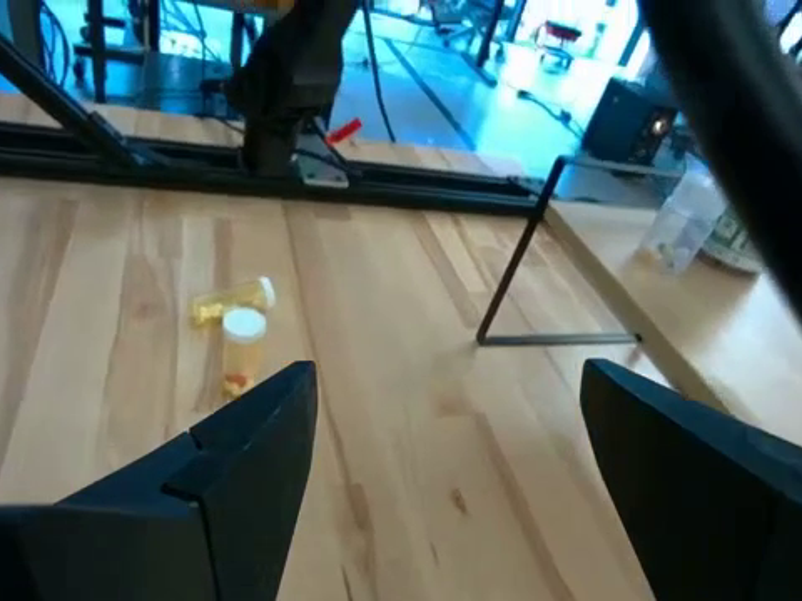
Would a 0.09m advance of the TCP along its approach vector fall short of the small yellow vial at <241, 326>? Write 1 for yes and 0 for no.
1
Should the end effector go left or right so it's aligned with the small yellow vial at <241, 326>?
Left
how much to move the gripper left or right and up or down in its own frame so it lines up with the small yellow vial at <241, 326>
0.119m to the left / 0.084m down
